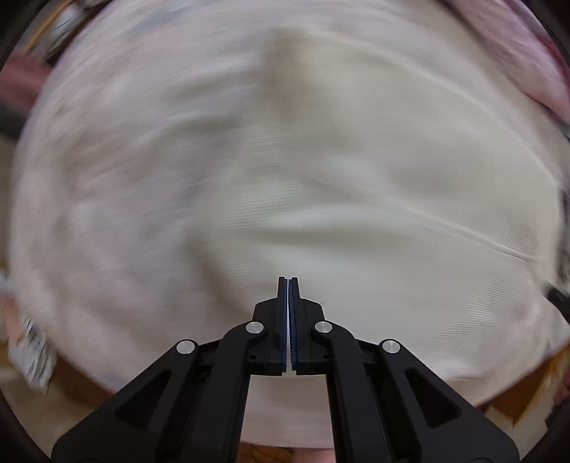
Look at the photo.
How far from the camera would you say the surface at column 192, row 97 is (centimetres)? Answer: The camera is 25cm from the surface at column 192, row 97.
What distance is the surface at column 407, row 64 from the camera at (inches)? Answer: Around 10in.
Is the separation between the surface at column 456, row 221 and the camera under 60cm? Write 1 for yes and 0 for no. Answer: 1
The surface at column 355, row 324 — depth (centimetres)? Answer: Approximately 23cm.
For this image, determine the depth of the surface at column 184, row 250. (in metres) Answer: Approximately 0.25m.
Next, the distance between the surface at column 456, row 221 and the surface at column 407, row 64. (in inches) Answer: Approximately 11in.
